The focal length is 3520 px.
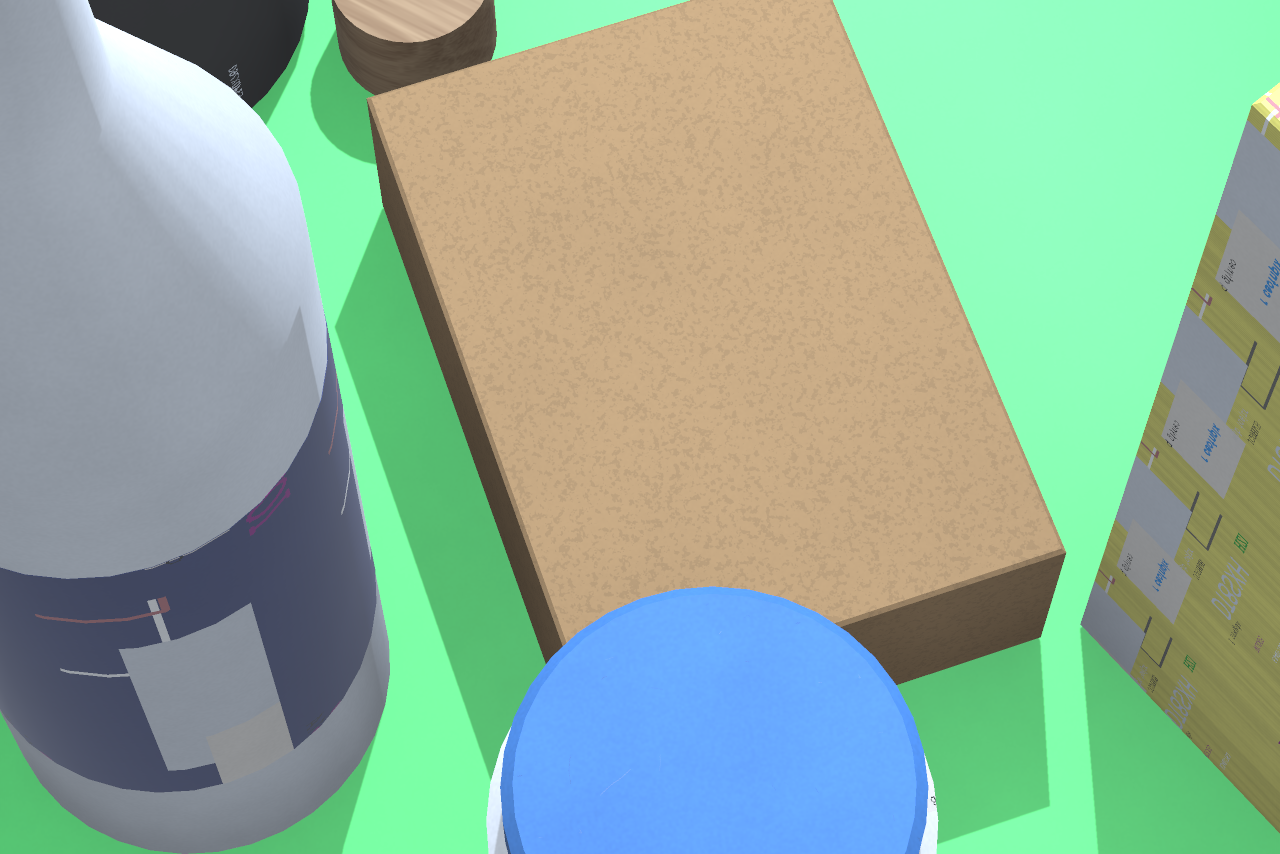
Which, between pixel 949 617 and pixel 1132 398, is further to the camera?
pixel 1132 398

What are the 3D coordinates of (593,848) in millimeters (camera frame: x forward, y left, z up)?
(547, 7, -66)

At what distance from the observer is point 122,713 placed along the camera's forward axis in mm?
604

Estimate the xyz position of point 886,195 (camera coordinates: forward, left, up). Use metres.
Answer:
(0.685, -0.048, 0.045)

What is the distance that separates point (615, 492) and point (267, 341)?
15.4 cm

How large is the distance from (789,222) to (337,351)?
103mm

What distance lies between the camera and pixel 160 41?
2.280ft

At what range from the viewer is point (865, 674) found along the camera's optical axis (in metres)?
0.559

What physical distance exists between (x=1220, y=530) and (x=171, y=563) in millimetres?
185

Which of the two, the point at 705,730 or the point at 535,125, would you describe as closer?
the point at 705,730

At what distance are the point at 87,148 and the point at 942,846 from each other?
27.4 cm

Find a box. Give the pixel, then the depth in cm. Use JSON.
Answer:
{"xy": [712, 335], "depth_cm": 67.3}

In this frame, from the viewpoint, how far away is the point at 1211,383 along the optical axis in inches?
22.62

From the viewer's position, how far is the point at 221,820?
0.665 meters

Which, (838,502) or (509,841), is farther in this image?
(838,502)

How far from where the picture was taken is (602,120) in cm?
69.1

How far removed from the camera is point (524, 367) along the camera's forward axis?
670 millimetres

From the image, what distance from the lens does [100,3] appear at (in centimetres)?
67.6
